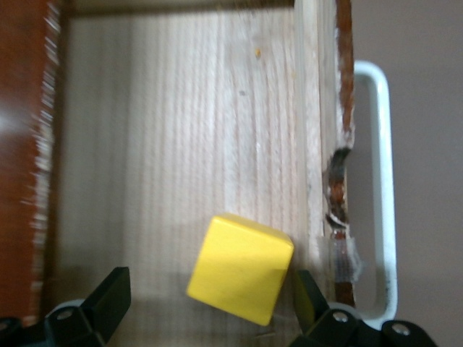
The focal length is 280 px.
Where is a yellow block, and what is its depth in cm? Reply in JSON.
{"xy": [240, 271], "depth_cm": 16.8}
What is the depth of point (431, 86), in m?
0.304
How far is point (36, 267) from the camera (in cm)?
15.0
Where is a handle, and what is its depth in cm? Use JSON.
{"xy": [369, 74], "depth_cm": 18.1}
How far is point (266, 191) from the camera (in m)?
0.208
